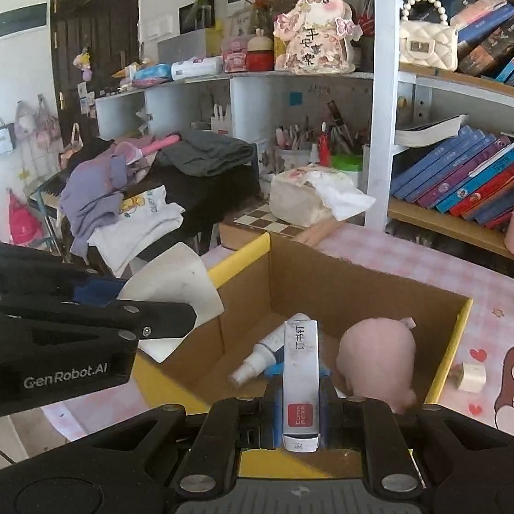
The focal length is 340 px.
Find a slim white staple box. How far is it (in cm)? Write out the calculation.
Pixel: (301, 382)
Edge pixels: (283, 384), (319, 383)
Span in pixels = √((319 − 283)² + (384 − 383)²) = 36 px
Real span ≈ 1.4 cm
Distance from the camera = focal length × real span ÷ span in pixels = 340 × 1.4 ÷ 36 = 13.2 cm
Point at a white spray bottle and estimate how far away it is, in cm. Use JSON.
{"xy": [264, 355], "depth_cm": 35.7}
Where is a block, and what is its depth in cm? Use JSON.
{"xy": [176, 295], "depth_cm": 16.5}
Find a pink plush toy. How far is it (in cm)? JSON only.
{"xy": [376, 359], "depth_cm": 30.0}
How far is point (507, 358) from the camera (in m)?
0.384
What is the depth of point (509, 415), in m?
0.316
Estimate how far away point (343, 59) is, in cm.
50.7
